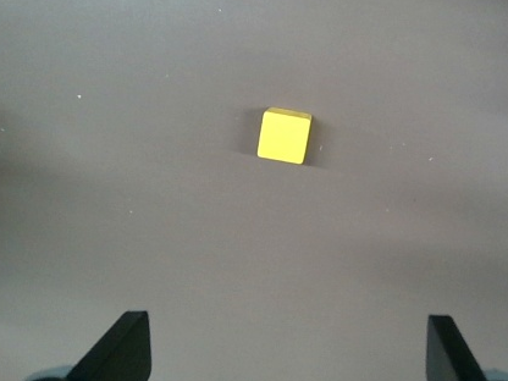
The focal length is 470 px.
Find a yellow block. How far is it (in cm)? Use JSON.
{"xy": [285, 134], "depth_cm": 50.1}
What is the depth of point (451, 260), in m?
0.576
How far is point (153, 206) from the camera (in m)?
0.566
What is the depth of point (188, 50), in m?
0.530
